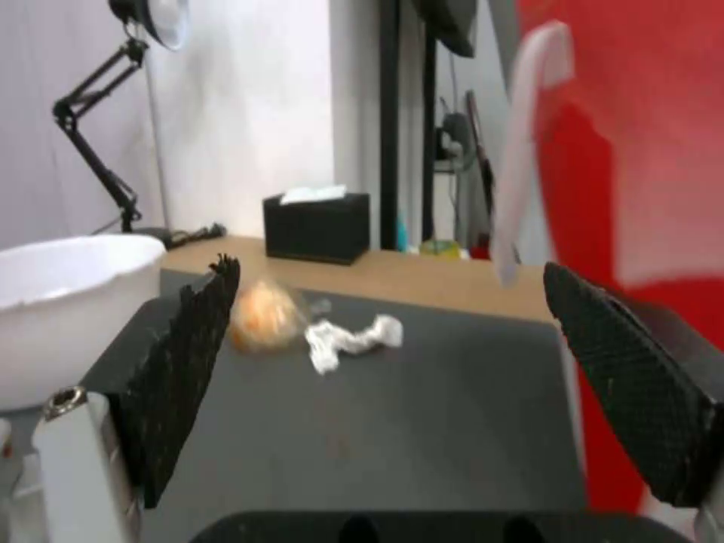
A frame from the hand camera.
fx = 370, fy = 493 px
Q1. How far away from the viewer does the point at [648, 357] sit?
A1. 8.1 cm

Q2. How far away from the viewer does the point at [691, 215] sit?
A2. 14.1 cm

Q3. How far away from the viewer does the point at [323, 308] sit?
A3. 53.9 cm

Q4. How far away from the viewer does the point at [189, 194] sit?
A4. 103.9 cm

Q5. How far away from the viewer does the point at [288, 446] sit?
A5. 31.3 cm

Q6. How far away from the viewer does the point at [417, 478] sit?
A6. 28.2 cm

